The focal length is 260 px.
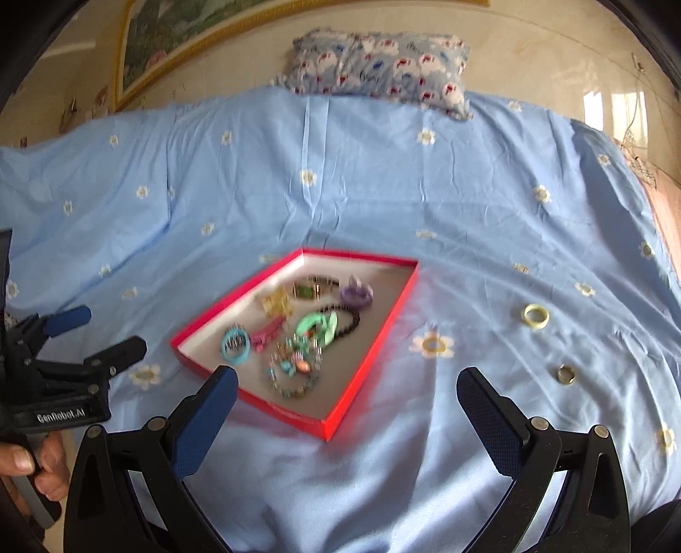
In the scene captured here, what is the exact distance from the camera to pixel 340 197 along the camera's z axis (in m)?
0.614

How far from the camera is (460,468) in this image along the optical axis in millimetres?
133

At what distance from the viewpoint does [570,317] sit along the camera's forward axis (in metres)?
0.254

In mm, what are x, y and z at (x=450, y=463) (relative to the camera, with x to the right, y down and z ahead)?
(70, 115, 139)

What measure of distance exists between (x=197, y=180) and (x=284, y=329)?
2.307 ft

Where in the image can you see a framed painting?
(178, 35)

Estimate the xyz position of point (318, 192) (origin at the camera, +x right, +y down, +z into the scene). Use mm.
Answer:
(-69, -248, 614)

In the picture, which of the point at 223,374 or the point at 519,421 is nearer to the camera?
the point at 519,421

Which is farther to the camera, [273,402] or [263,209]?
[263,209]

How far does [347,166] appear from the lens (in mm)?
611

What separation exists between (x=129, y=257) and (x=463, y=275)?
2.855ft

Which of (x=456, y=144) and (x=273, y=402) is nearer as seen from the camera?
(x=273, y=402)

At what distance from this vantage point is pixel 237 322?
32.2 cm

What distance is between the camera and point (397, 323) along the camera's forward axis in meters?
0.295

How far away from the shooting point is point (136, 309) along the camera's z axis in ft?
1.199

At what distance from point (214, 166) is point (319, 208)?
0.399 m

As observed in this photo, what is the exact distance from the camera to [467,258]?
0.404 m

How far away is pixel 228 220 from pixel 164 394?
0.571 meters
